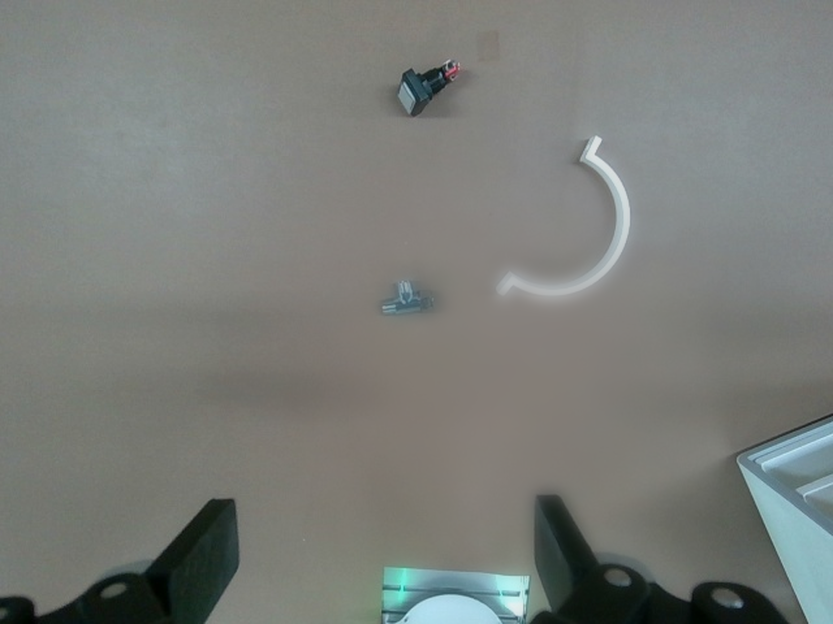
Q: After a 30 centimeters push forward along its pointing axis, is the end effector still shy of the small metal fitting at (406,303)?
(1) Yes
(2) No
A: 1
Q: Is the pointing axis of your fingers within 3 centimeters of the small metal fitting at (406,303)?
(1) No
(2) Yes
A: 1
